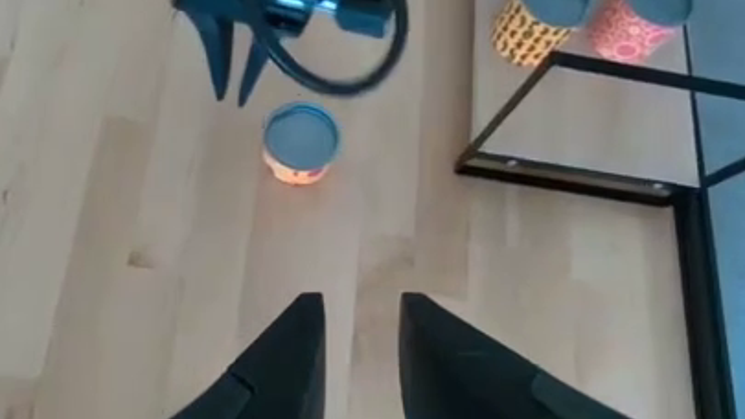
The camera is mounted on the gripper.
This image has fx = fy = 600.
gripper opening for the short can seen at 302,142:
64 millimeters.
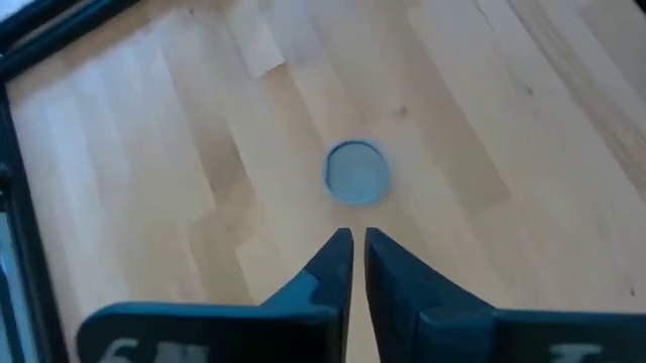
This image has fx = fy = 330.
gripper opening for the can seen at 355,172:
67 millimeters.
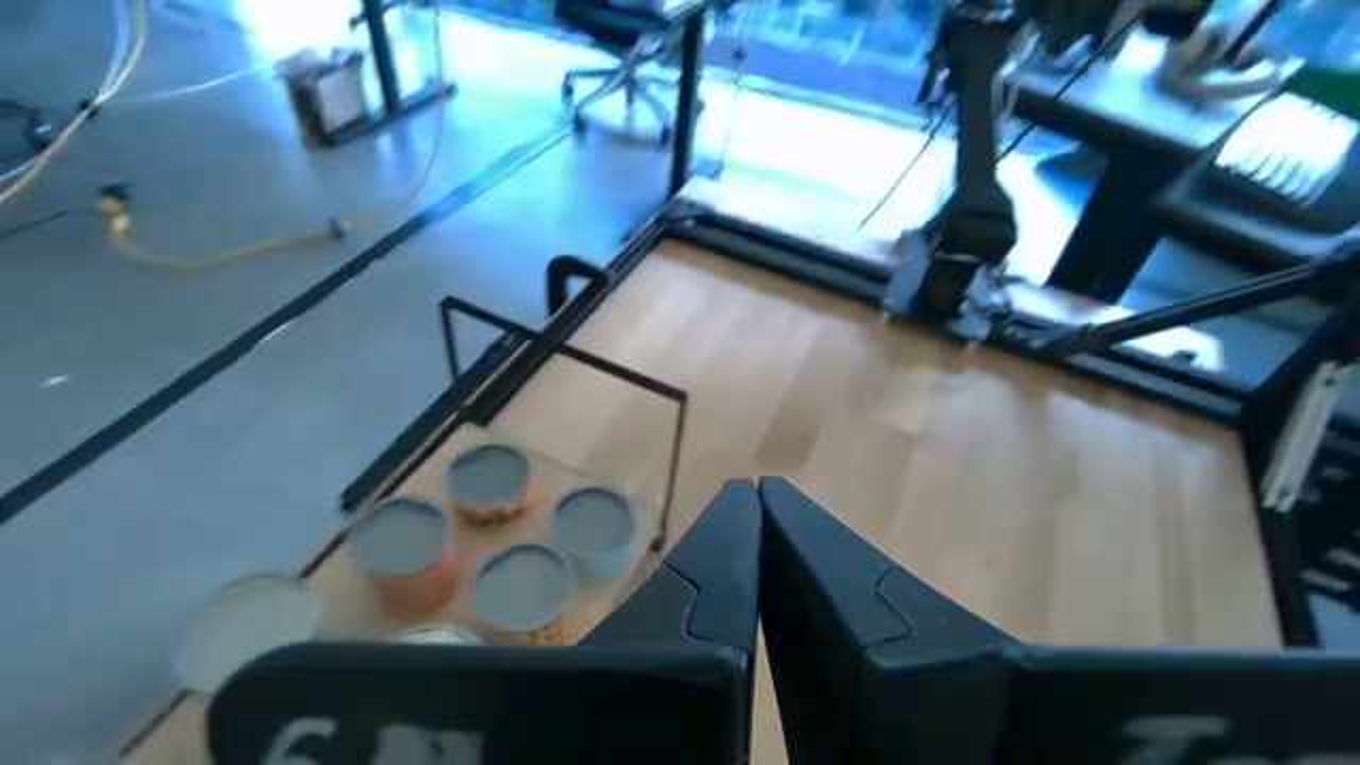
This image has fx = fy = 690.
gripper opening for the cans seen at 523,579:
64 millimeters.
